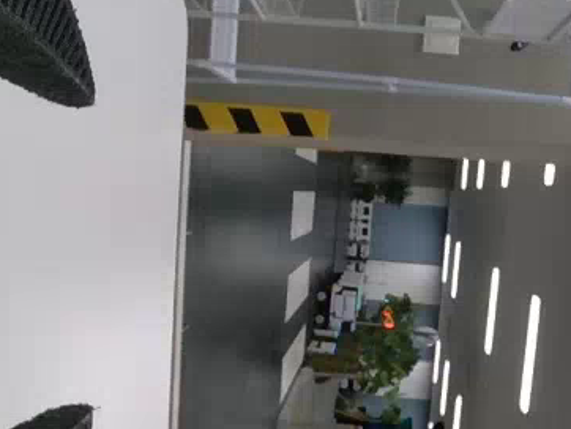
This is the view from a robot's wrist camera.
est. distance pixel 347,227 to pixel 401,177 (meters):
1.28
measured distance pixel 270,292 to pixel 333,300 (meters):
4.02
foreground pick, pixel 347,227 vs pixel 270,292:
pixel 270,292
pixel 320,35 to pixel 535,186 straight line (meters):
5.15
